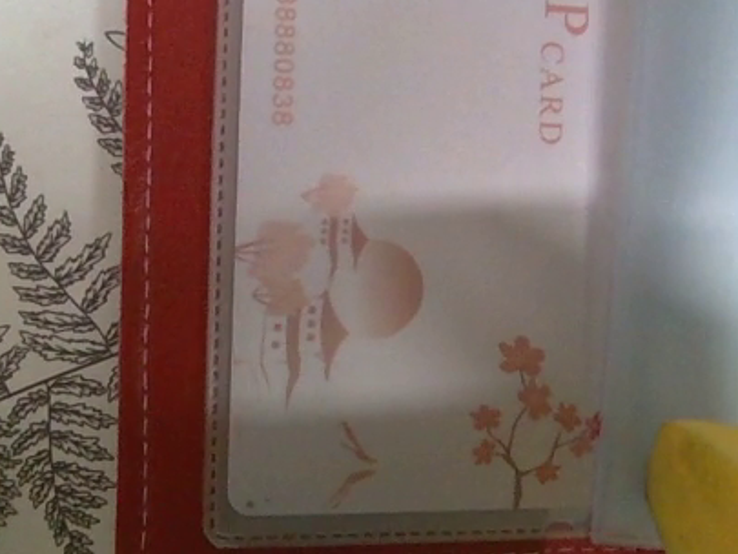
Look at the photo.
**Teleop check — nudging the hand 40 mm forward, would it still be short of the pale VIP card at 429,6?
(A) Yes (B) No**
B

**Determine whether the red card holder at 164,553 is positioned to the right of the gripper in the frame.
(A) No (B) Yes**
A

**Before approaching the pale VIP card at 429,6, how far must I move horizontally and vertically to be lined up?
(A) right 15 mm and down 53 mm (B) right 15 mm and up 53 mm**
B

**distance camera the red card holder at 164,553
(A) 92 mm (B) 202 mm**
A

**Teleop question: on the wrist feed, do I drive up or down to aim at the red card holder at 164,553?
(A) up (B) down**
B

